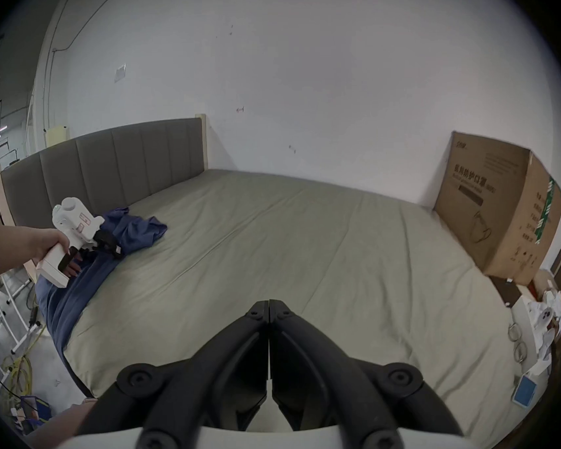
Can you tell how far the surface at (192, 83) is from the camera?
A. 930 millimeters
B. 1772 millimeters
A
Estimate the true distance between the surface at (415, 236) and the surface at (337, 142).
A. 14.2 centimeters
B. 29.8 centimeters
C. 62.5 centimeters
C
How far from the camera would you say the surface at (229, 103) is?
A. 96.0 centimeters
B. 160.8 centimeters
A
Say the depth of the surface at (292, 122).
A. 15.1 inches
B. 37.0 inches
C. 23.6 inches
B
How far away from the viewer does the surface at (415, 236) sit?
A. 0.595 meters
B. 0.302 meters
A
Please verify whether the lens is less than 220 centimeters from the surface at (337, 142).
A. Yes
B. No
A
